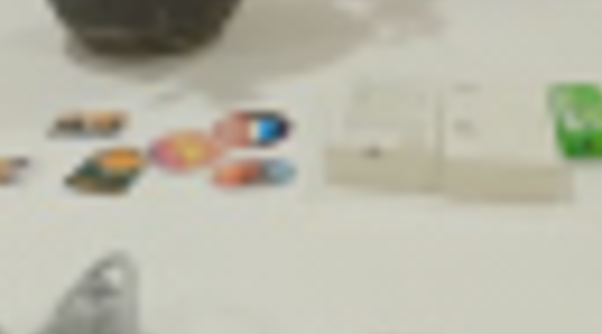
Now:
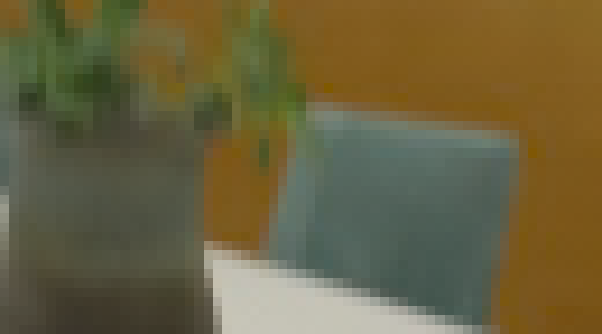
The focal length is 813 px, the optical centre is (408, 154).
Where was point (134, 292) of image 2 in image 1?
out of view
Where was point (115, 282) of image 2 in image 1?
out of view
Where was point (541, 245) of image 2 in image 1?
out of view
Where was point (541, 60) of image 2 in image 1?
out of view
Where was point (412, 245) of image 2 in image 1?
out of view
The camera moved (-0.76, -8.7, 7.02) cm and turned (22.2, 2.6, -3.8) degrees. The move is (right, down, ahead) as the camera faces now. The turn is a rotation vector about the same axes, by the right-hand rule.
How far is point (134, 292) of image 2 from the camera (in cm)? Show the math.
In image 1: out of view, so can't triangulate
Depth by eye ~ 56.5 cm
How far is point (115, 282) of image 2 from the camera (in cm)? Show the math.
In image 1: out of view, so can't triangulate
Depth by eye ~ 55.8 cm
